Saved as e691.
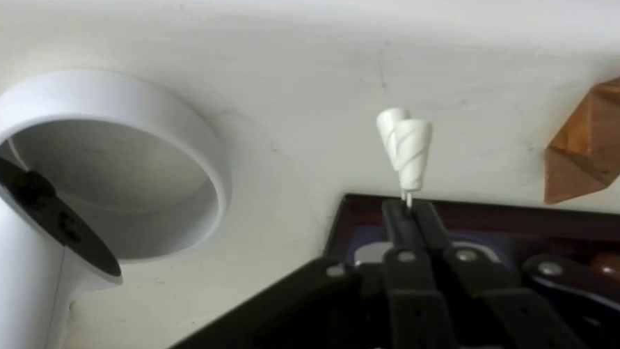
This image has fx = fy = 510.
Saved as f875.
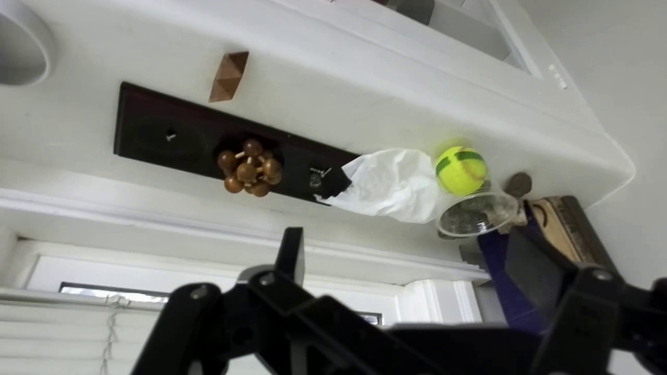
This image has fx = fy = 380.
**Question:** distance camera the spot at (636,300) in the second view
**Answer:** The depth is 11.2 centimeters.

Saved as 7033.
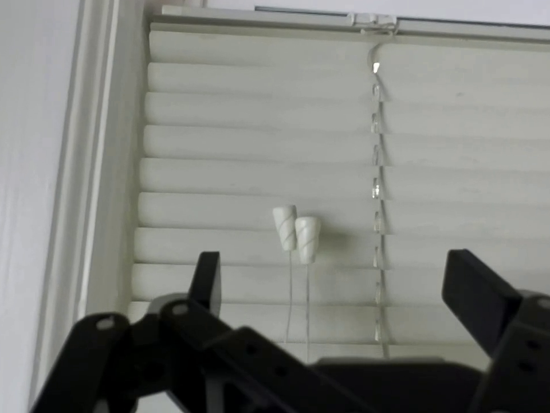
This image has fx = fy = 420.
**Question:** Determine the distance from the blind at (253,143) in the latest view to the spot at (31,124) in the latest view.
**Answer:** Close to 10.9 centimeters.

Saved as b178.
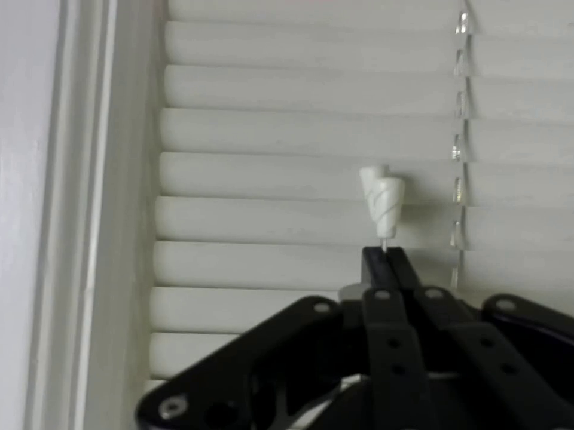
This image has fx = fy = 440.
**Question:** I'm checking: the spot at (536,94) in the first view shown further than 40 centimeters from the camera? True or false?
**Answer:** false

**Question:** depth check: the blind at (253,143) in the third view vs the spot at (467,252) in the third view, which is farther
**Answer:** The blind at (253,143) in the third view is farther.

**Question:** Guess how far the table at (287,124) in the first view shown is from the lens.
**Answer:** Roughly 20.5 centimeters from the viewpoint.

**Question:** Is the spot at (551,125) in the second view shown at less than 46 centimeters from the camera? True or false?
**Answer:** false

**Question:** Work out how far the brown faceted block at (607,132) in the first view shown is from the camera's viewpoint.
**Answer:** I'd estimate 19.6 centimeters.

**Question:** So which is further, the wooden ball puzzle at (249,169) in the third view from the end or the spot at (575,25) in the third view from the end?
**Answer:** That's the spot at (575,25) in the third view from the end.

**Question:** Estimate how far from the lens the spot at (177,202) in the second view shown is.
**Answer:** Estimated at 54.3 centimeters.

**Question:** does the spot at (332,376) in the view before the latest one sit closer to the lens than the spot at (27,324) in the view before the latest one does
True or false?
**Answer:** true

